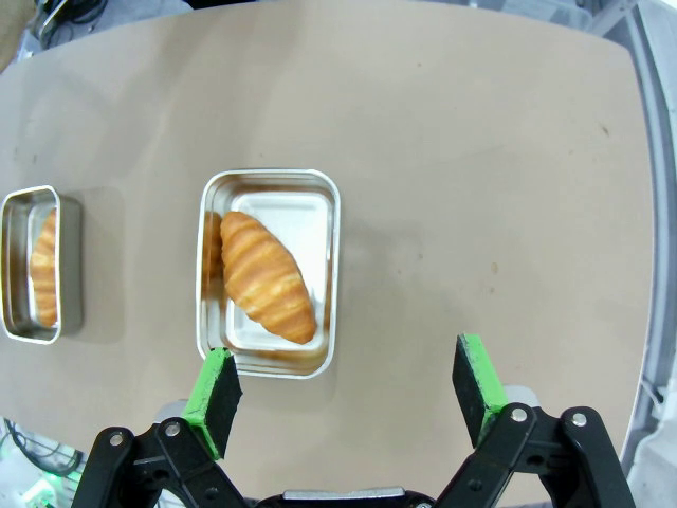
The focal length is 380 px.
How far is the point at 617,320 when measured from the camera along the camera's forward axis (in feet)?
1.22

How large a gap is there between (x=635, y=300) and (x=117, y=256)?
0.62 meters

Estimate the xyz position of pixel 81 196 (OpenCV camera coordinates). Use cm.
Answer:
(-32.1, -8.2, 39.9)

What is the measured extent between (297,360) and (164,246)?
19.2 centimetres

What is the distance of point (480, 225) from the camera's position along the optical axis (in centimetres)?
37.9

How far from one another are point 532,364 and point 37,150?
2.273ft

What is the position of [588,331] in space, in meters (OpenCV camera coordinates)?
(0.288, 0.080, 0.373)

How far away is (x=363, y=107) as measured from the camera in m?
0.38

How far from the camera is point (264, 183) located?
0.38m

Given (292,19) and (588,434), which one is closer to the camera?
(588,434)

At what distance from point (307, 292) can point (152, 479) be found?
28.9 centimetres

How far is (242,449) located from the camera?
0.39 m

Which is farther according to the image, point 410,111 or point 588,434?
point 410,111

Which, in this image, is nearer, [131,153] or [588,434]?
[588,434]

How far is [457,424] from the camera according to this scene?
0.38m

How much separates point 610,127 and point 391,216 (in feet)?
1.01

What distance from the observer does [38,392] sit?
409mm

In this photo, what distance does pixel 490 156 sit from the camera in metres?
0.38

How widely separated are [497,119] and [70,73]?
22.30 inches

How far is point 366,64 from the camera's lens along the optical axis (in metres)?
0.38

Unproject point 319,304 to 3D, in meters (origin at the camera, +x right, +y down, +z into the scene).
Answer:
(-0.019, 0.042, 0.384)
